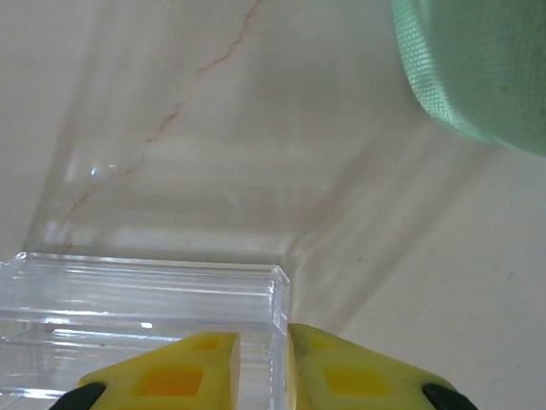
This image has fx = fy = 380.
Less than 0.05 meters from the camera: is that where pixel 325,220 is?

no

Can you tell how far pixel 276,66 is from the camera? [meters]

Roughly 0.115 meters.

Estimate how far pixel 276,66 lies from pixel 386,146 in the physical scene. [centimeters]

That's roughly 4.2 centimeters.

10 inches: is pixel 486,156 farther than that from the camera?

no

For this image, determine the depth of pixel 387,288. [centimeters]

Its depth is about 13.7 centimeters.

